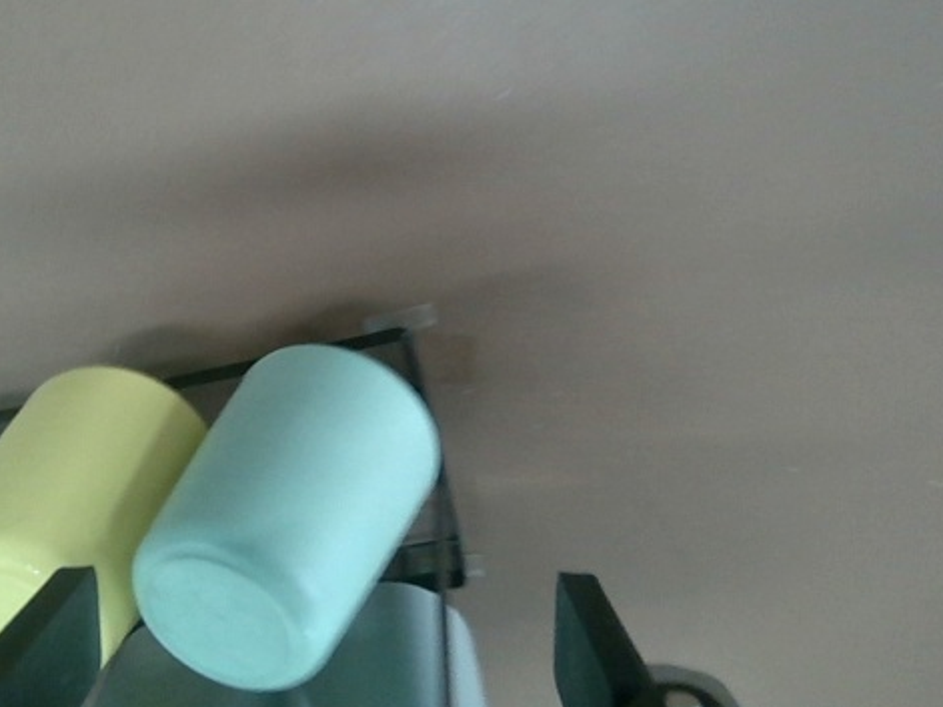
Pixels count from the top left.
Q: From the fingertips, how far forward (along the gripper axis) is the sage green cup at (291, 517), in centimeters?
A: Approx. 4.1 cm.
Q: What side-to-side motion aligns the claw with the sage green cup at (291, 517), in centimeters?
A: 1.4 cm to the left.
